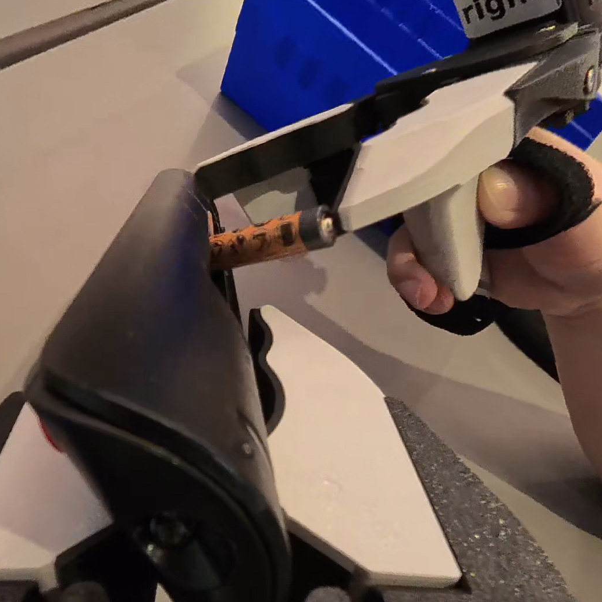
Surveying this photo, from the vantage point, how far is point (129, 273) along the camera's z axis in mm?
72

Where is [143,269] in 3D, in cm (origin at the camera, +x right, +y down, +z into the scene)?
(-2.7, -0.5, 7.5)

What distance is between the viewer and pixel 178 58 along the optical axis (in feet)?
1.340

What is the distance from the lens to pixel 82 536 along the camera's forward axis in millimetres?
58

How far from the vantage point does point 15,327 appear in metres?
0.226

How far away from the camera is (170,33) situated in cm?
42.1

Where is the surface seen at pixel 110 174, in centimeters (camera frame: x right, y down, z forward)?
(-13.4, -8.7, 31.0)

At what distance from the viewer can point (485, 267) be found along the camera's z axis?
239 millimetres

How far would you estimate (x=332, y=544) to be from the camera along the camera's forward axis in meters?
0.066

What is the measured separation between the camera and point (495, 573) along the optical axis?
67mm

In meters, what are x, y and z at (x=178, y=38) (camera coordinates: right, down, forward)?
(-0.115, -0.230, 0.422)

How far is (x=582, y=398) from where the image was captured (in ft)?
1.082
